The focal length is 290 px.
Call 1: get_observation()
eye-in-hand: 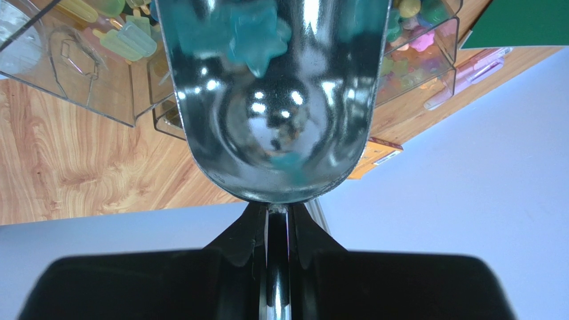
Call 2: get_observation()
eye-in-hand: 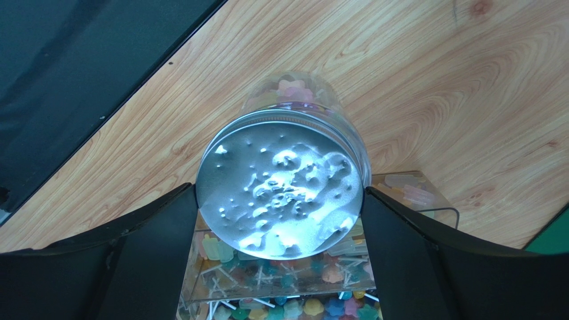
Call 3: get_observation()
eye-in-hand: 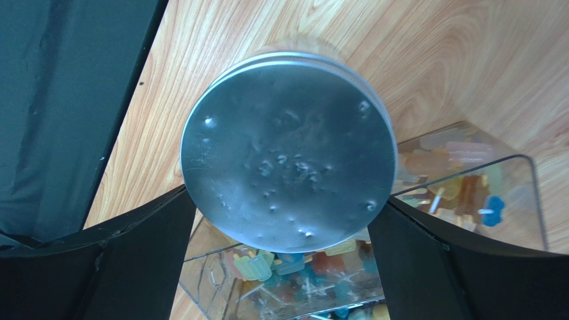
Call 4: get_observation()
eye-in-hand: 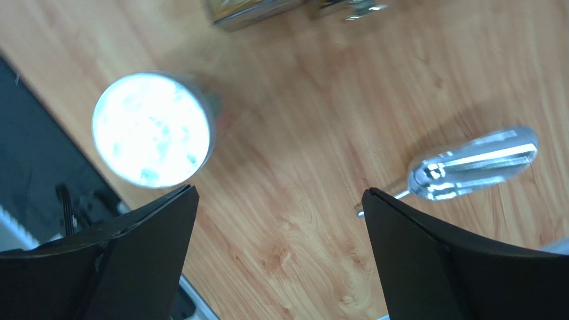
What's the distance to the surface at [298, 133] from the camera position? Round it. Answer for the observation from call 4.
Close to 31 centimeters.
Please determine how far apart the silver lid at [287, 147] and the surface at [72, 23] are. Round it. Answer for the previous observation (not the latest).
Somewhere around 19 centimeters.
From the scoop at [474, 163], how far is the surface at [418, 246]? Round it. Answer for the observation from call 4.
It's about 27 centimeters.
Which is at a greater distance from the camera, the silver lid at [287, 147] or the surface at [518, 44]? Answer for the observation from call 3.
The surface at [518, 44] is the farther one.
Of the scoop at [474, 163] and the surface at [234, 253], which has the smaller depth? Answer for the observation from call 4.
The scoop at [474, 163] is nearer.
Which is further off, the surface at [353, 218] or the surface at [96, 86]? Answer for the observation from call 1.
The surface at [353, 218] is more distant.
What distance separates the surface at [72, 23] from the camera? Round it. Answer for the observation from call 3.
19 centimeters from the camera.
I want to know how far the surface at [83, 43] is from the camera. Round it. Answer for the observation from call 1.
Its depth is about 21 centimeters.
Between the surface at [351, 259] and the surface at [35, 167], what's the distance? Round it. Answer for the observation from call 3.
I get 29 centimeters.
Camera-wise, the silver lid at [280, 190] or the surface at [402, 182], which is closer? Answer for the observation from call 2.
The nearer one is the silver lid at [280, 190].
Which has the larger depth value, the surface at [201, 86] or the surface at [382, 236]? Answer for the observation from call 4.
That's the surface at [201, 86].
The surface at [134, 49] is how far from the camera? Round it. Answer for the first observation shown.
Estimated at 22 centimeters.
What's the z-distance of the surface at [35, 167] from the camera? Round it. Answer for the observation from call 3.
Around 25 centimeters.
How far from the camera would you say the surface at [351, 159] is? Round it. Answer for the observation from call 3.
The depth is 11 centimeters.
